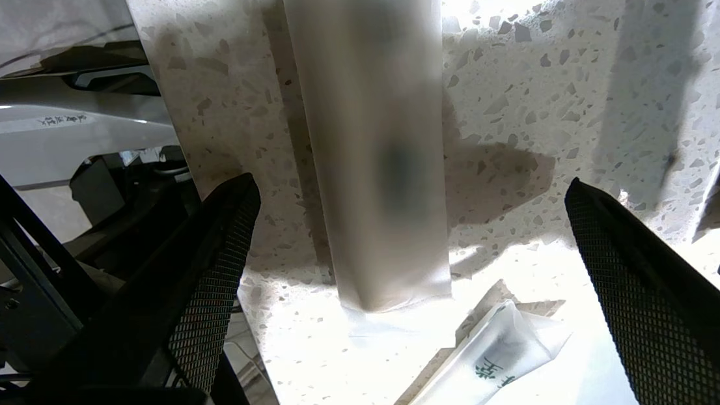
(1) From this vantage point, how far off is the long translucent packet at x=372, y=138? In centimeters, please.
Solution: roughly 12.3 centimeters
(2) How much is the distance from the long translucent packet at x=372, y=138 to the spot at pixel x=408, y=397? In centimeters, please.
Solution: roughly 13.0 centimeters
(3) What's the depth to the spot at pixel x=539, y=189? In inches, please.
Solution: roughly 5.3 inches
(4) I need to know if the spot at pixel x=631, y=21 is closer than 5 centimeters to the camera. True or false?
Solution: false
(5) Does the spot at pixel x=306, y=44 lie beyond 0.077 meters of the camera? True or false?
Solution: true
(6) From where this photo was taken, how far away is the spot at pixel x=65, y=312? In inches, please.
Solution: roughly 9.9 inches
